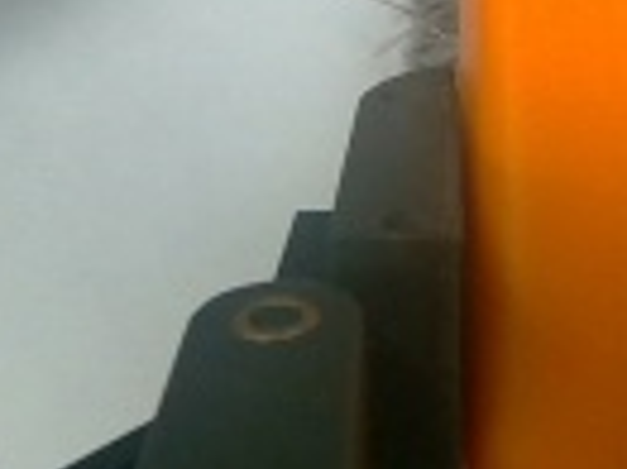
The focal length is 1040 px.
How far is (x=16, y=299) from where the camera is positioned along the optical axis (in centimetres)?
18.9

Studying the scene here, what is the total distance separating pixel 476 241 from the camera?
0.282 feet

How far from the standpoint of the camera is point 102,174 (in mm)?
185

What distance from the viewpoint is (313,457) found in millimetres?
62

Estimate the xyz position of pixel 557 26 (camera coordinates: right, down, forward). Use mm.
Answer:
(19, -16, 78)

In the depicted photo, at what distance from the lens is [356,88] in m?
0.16

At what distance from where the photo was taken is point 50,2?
199 millimetres

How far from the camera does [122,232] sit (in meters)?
0.18

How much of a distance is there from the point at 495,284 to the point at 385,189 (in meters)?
0.01

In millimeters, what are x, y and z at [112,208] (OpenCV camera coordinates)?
(-33, -5, 183)

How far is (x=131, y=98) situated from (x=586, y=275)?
0.391ft

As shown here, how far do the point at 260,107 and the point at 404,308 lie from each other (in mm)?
99

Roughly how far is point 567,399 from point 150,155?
0.11 meters

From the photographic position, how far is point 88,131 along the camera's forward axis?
0.19 metres

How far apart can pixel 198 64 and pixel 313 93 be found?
2.4 cm

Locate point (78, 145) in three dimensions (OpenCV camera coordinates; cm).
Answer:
(-4.0, -1.6, 18.9)

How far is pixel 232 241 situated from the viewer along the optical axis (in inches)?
6.69
